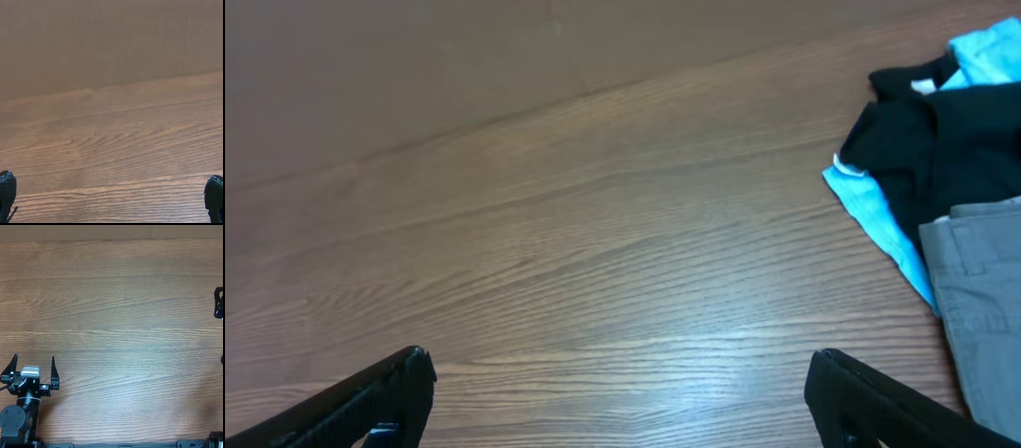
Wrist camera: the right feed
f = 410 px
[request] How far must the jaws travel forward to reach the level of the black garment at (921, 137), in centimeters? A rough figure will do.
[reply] 33
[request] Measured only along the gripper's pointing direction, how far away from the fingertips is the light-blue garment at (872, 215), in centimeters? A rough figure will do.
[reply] 32
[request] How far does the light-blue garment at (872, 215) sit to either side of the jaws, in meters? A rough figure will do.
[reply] 0.27 to the right
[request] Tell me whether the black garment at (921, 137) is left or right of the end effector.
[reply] right
